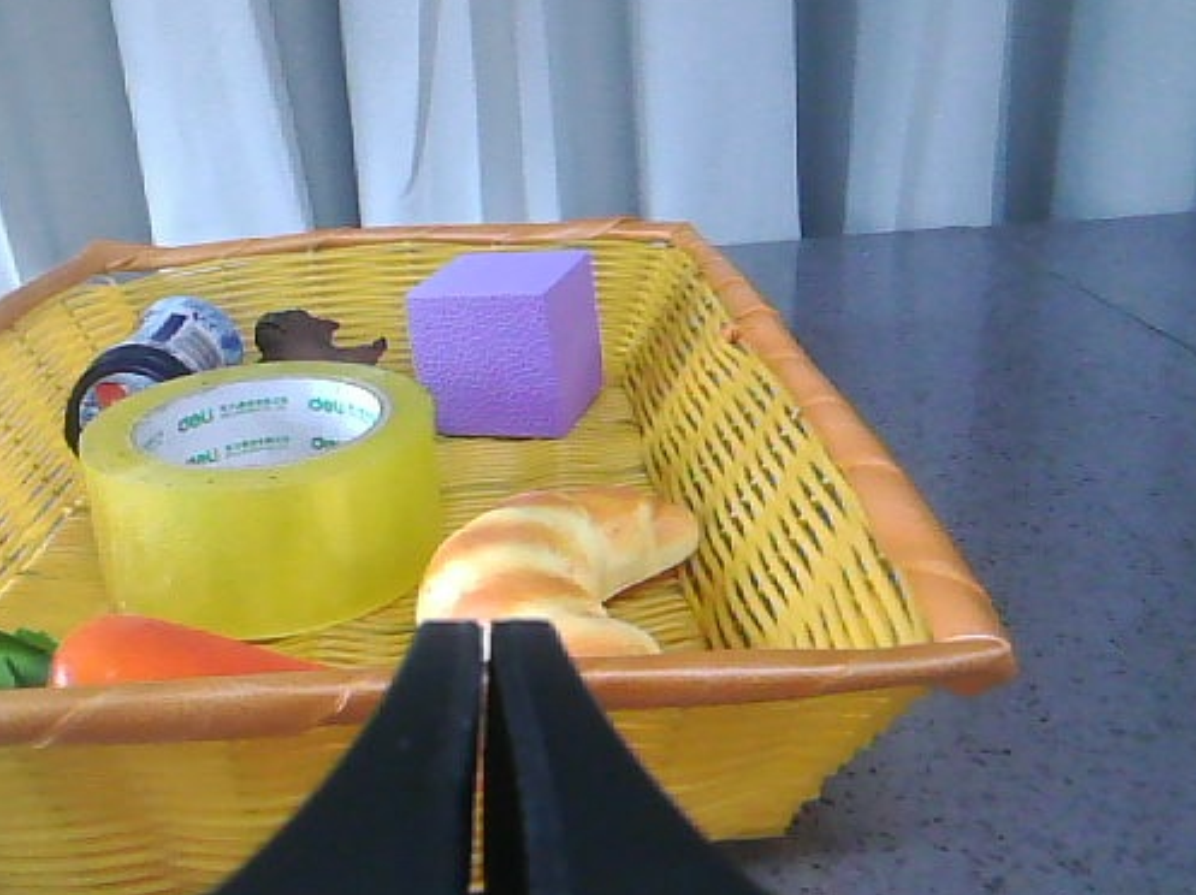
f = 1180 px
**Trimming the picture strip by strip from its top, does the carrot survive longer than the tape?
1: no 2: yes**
2

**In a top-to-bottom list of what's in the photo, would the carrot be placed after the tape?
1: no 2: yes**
2

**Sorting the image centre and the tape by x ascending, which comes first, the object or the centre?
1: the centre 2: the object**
2

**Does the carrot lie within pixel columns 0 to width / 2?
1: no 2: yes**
2

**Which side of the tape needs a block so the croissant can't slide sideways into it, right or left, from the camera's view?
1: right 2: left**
1

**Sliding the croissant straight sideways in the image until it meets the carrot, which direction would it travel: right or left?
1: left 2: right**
1

